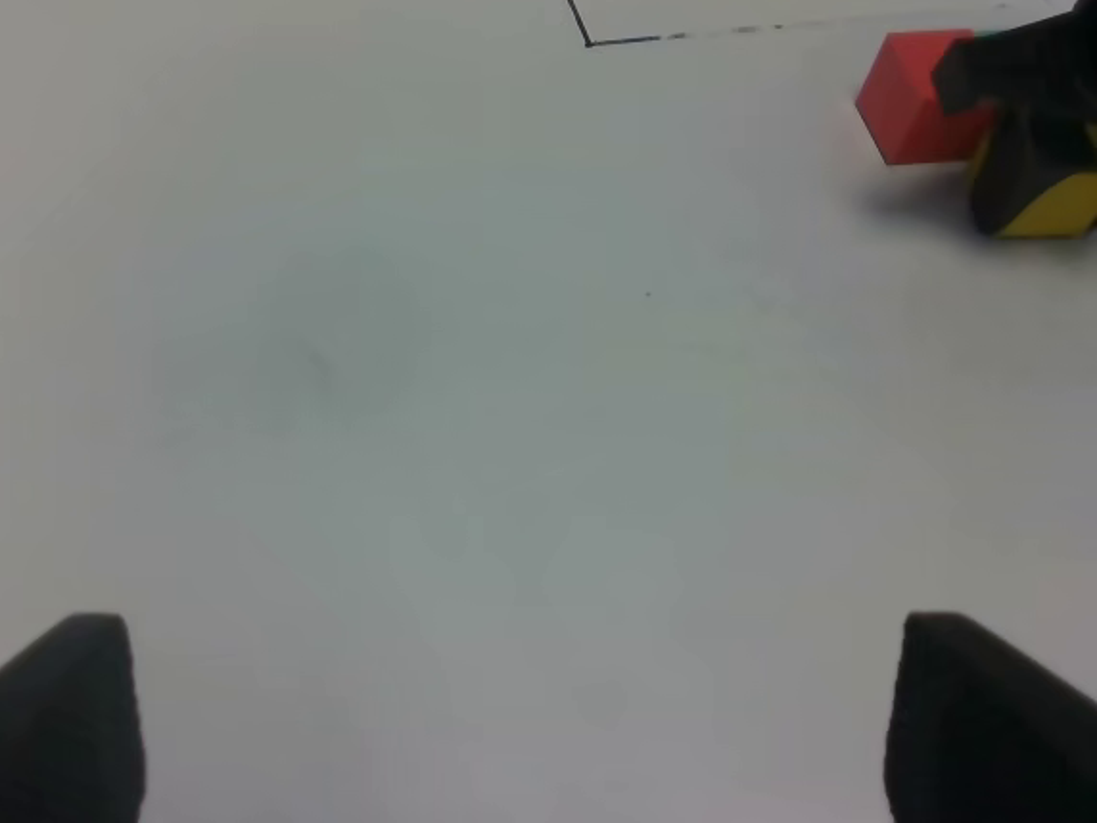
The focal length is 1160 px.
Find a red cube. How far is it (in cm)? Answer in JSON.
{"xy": [913, 93], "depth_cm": 45.9}
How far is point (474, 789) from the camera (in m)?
0.325
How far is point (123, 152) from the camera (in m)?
0.455
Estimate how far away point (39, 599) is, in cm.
34.9
